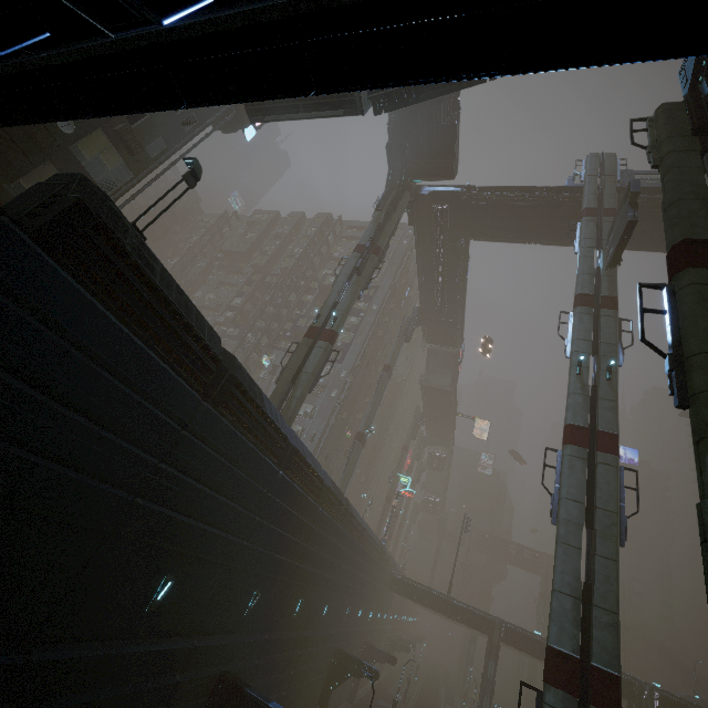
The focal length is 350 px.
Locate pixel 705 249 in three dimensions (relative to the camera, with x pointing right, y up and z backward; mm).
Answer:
(8457, 2517, -8523)

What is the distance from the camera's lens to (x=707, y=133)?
10.7 metres

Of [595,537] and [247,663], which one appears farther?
[247,663]

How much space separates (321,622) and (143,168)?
2950 cm

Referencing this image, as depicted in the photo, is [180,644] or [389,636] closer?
[180,644]

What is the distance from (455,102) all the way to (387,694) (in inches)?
2517

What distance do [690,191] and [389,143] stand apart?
83.5 feet

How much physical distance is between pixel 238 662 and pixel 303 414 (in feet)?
96.5

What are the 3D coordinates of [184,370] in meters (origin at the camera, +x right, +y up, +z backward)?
(-4.69, -0.44, -9.77)

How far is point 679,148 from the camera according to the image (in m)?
11.1

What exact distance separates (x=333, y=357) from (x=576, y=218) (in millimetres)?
30375

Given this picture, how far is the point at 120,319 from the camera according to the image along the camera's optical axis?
25.7ft

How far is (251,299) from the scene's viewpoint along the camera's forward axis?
196 feet

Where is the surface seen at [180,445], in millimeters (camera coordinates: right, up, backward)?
(-4661, -2457, -9531)

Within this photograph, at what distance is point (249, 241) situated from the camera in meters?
66.3

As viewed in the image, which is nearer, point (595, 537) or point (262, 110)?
point (595, 537)

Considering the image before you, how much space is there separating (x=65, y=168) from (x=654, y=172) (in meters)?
40.5

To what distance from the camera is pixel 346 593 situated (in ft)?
89.7

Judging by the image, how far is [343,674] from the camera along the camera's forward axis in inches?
1035

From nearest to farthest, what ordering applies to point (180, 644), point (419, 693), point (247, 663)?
point (180, 644)
point (247, 663)
point (419, 693)

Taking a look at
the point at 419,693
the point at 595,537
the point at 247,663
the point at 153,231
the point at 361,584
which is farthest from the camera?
the point at 153,231

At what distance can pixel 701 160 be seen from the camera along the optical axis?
11.6 m

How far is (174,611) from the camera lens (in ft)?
35.4
